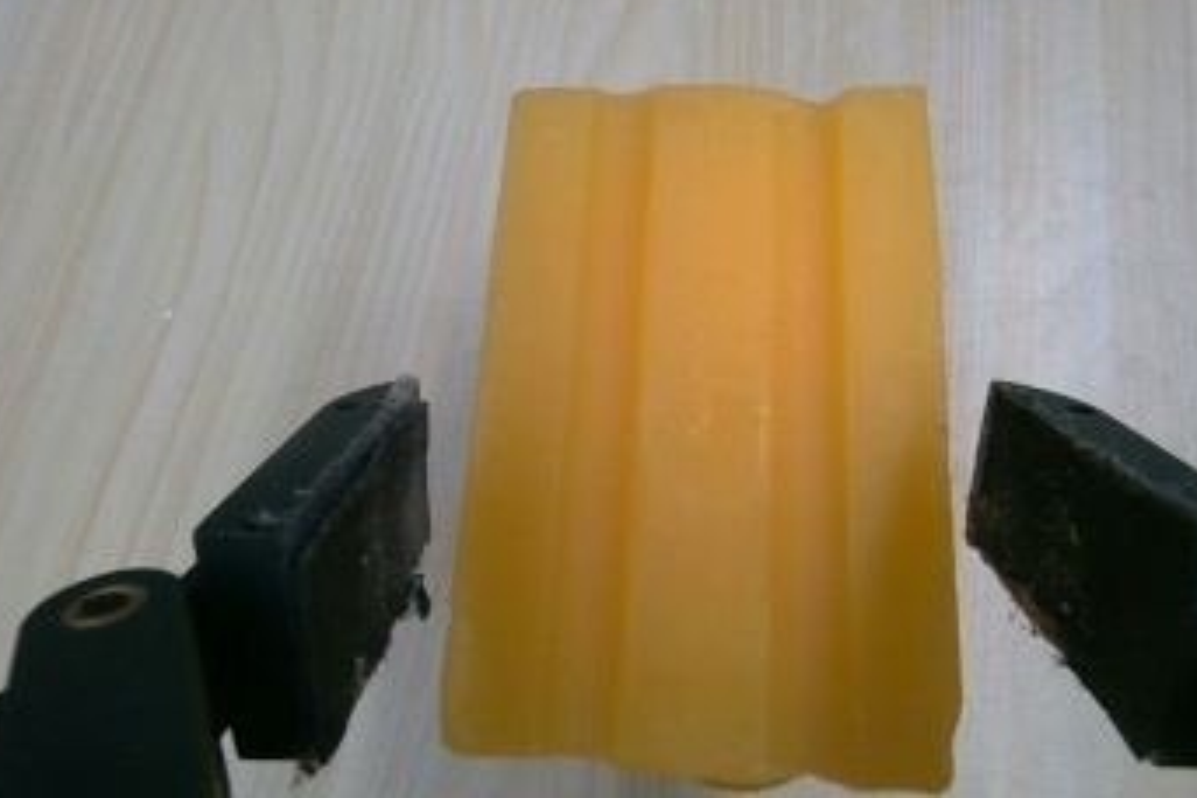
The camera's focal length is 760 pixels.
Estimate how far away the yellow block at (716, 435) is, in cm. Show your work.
Real size ≈ 6.9 cm
Opposite edges: (475, 431), (947, 440)
Apparent size = √((947 − 475)² + (440 − 431)²) = 472 px
Distance = focal length × real size / apparent size = 760 × 6.9 / 472 = 11.1 cm
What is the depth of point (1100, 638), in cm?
7.6
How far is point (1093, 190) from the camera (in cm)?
21.0
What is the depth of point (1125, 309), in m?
0.20
